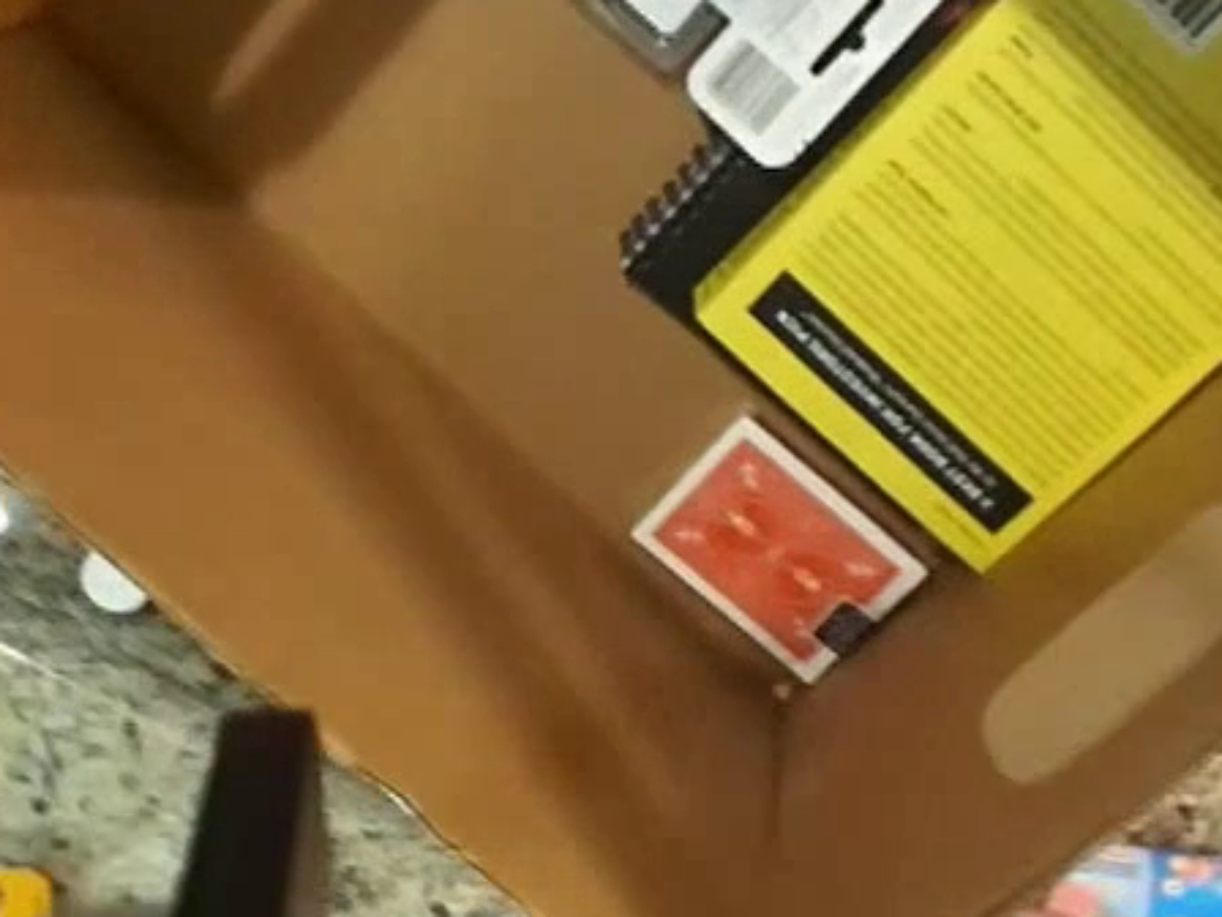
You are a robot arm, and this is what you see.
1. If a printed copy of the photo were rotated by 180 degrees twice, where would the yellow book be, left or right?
right
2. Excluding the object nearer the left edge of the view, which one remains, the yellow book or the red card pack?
the yellow book
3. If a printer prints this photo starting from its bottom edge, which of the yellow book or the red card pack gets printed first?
the red card pack
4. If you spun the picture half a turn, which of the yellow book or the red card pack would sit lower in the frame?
the yellow book
